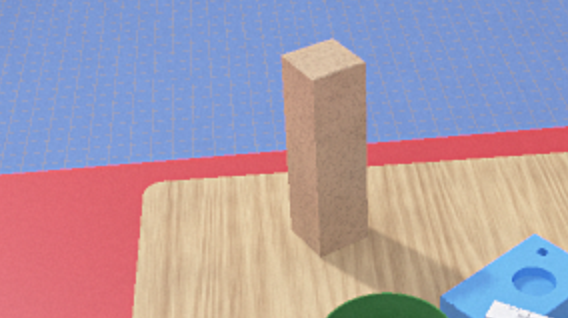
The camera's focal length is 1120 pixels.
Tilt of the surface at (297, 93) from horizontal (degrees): 90 deg
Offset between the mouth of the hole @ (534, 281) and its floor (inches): 0.3in
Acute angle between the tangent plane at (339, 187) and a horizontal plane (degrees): 90 deg
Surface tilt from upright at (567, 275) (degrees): 90 deg
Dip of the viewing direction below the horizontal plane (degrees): 34 deg
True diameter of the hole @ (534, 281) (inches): 1.0in
